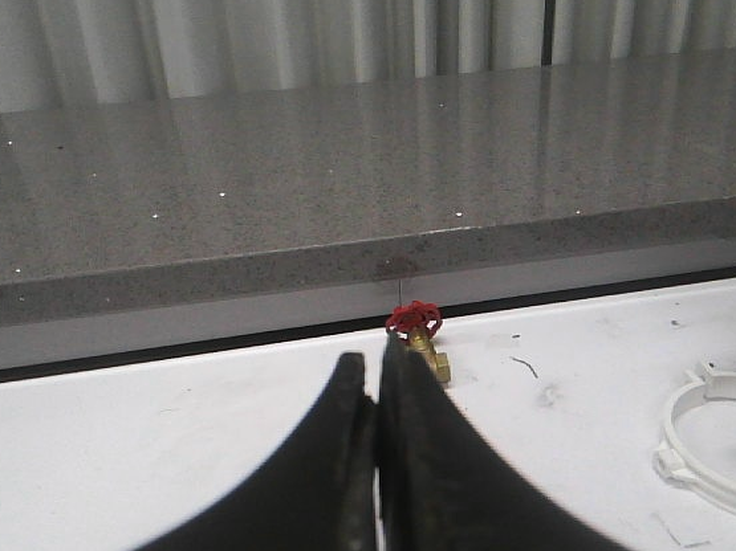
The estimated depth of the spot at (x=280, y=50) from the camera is 1128 mm.
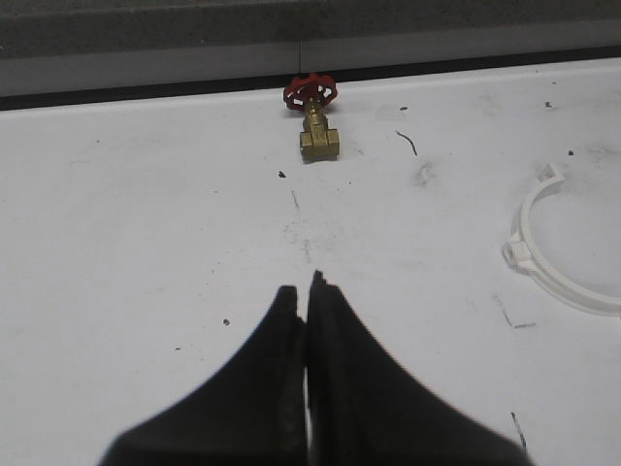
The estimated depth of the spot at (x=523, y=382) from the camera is 327 mm.
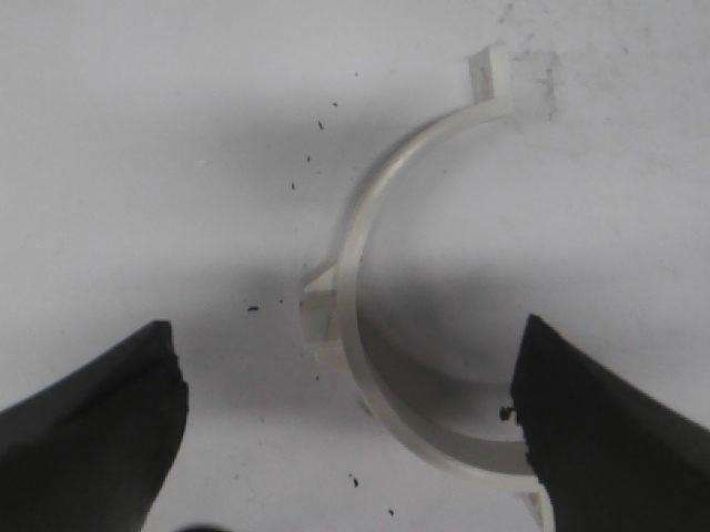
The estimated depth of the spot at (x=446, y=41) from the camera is 182 mm.
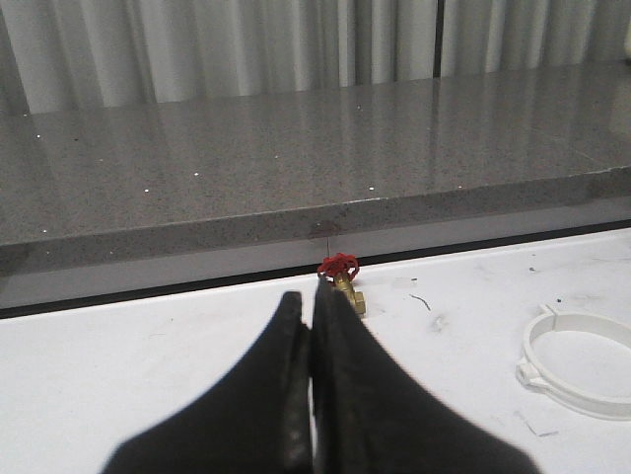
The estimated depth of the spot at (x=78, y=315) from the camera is 576 mm.
